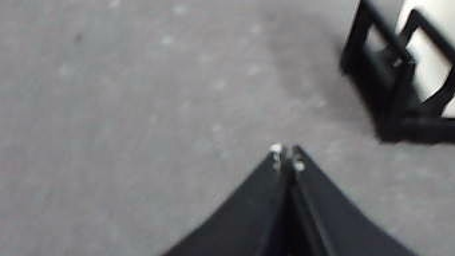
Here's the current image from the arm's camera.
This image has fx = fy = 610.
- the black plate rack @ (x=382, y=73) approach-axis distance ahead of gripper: 15.0 inches
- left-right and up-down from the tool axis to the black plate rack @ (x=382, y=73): 3.2 inches right and 5.4 inches down
